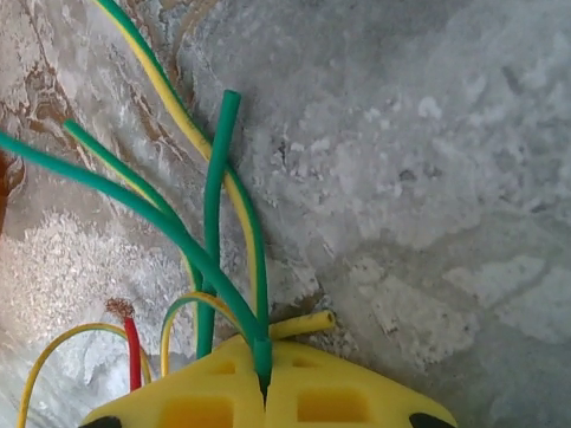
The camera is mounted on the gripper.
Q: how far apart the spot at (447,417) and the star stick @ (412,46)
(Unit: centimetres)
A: star stick not visible
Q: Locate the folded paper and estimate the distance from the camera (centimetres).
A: not found
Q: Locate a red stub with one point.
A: (134,352)
